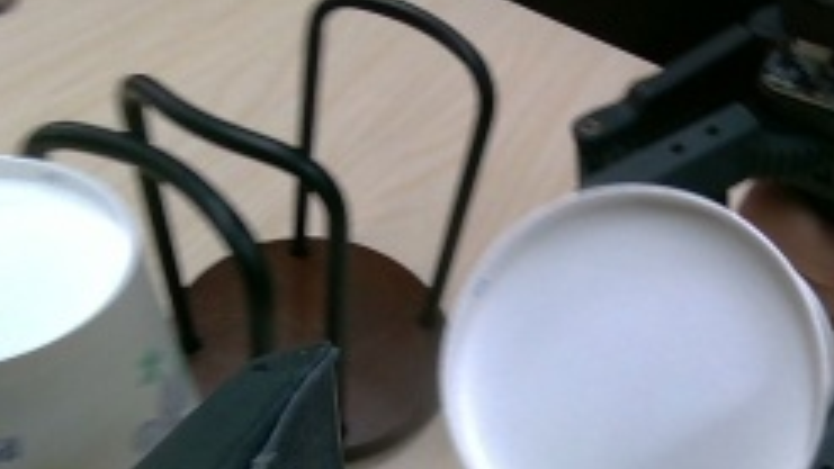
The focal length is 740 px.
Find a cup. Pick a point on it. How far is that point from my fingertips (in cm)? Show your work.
Where the fingertips would meet: at (590, 386), depth: about 11.4 cm
Cup: at (639, 349), depth: about 10.1 cm
Forward = object depth - fingertip depth = 10.1 - 11.4 = -1.3 cm
Right of the fingertips: about 0.6 cm
Down from the fingertips: about -0.6 cm
Distance = sqrt(forward^2 + right^2 + down^2) = sqrt((-1.3)^2 + 0.6^2 + (-0.6)^2) = 1.6 cm
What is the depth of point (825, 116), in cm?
17.4
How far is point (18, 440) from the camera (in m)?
0.12
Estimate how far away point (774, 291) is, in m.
0.10
